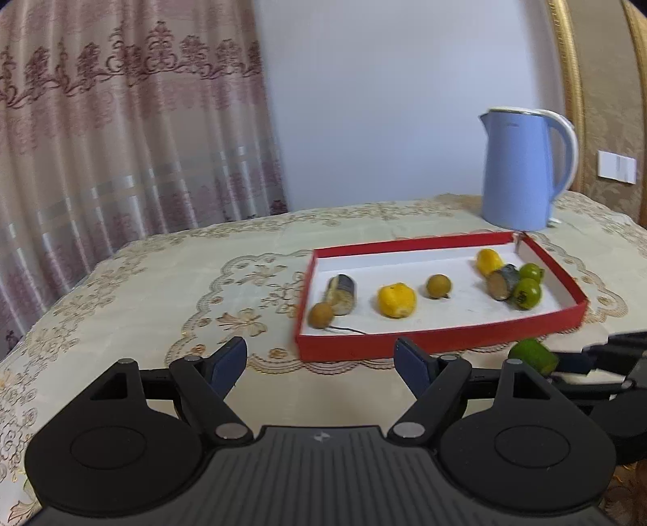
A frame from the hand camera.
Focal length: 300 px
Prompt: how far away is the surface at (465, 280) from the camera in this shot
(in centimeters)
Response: 36 centimeters or so.

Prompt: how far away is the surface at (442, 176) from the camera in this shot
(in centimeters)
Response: 115 centimeters or so.

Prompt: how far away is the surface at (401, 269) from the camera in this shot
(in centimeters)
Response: 41 centimeters or so.

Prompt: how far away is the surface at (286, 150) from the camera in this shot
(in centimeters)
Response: 135 centimeters or so.

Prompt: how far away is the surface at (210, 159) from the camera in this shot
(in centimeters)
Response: 109 centimeters or so.

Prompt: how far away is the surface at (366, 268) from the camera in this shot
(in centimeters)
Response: 42 centimeters or so.

